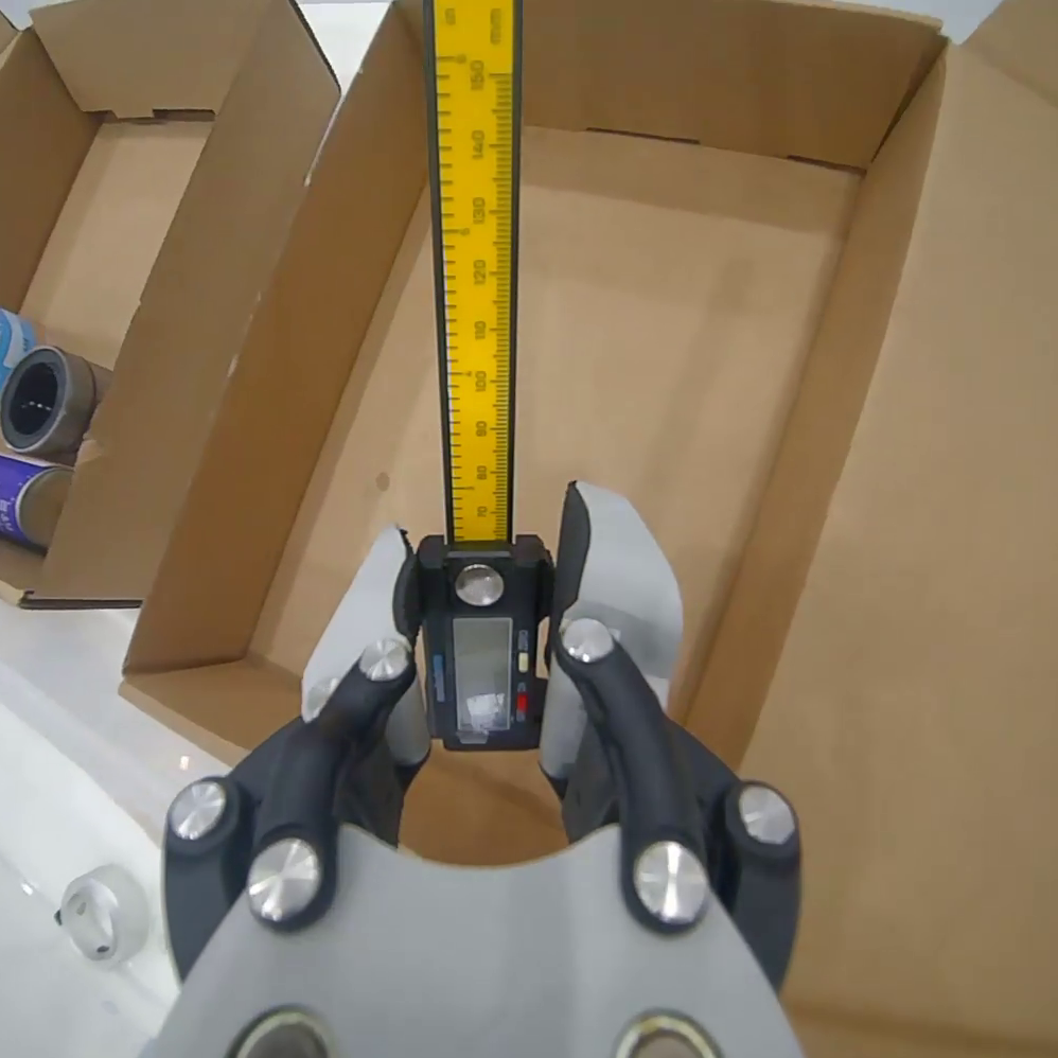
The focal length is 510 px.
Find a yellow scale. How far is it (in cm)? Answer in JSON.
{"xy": [473, 36], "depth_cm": 7.9}
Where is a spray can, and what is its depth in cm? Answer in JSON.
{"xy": [11, 495], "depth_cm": 24.6}
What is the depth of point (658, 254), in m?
0.224
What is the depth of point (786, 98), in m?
0.191
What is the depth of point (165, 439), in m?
0.250
